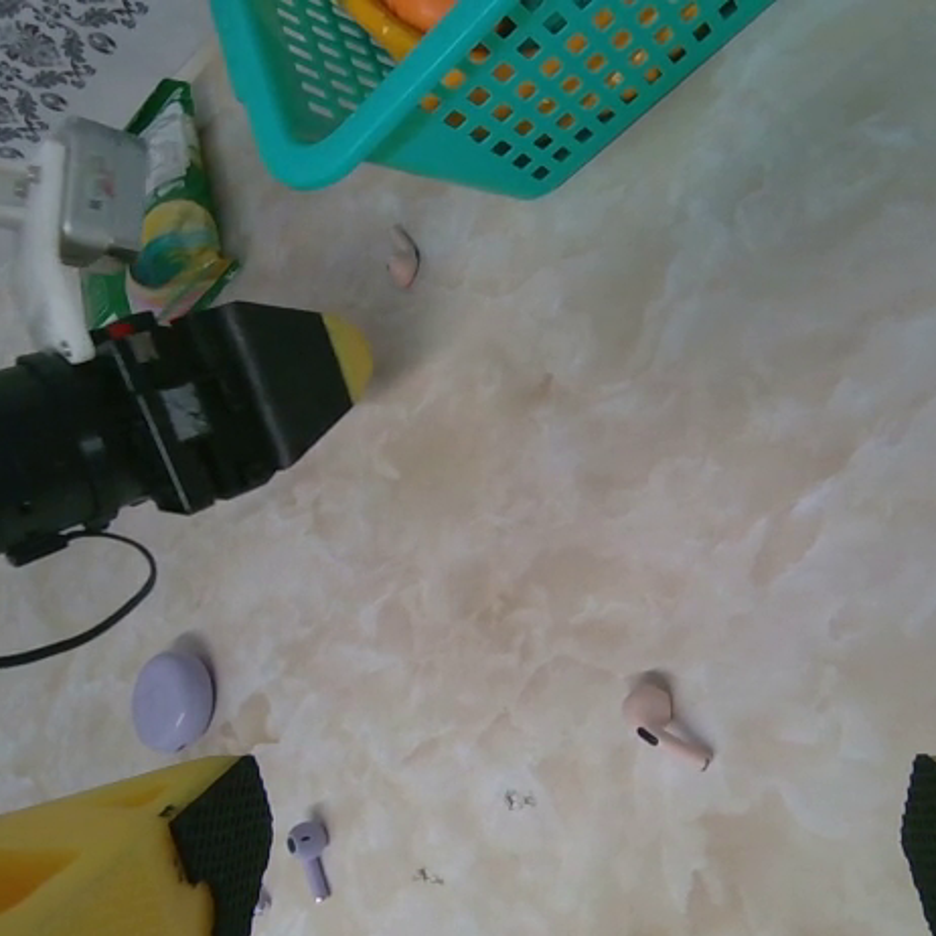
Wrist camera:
Which vertical edge of the frame is the closest one to the purple earbud located at (310, 858), left or right?
=> Left
After a quarter turn to the right, which edge would the purple case located at (171, 695) be closer to, the bottom or top?
=> Top
If this image were projected onto a see-through screen, is the purple case located at (171, 695) on the left or right for viewers behind the screen?
=> Right
If I widen the canvas only on the side opposite where the purple earbud located at (310, 858) lies relative to the gripper, do I extend the left or right edge?
=> Right
